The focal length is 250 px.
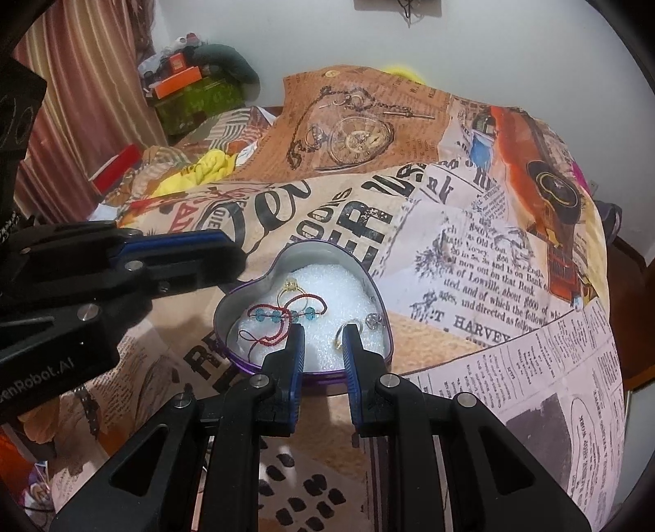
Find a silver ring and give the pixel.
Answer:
[373, 320]

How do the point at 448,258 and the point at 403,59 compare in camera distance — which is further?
the point at 403,59

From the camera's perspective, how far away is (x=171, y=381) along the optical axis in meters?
0.13

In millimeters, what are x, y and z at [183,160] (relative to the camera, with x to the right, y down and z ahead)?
(-492, -399, 758)

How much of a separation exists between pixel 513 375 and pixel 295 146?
1.642 feet

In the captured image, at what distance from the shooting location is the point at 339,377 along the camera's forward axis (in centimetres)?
11.5

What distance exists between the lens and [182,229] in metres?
0.24

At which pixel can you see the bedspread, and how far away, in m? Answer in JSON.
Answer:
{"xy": [471, 254], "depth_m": 0.183}

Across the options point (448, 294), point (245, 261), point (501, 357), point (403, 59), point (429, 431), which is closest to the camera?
point (429, 431)

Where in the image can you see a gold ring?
(293,287)

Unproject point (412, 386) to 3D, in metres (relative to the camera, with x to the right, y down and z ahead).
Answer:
(0.030, 0.038, 0.072)

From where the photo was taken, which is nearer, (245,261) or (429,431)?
(429,431)

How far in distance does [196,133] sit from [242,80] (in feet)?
2.18

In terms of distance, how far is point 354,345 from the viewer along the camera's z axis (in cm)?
10.0

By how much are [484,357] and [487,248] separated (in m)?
0.10

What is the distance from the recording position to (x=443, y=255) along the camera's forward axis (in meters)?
0.19

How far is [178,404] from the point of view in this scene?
0.201ft

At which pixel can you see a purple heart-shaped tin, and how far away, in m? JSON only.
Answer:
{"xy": [369, 282], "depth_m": 0.152}

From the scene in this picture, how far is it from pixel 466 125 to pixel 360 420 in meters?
0.64

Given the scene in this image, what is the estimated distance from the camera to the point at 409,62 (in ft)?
2.78

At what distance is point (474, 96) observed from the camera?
82.9cm
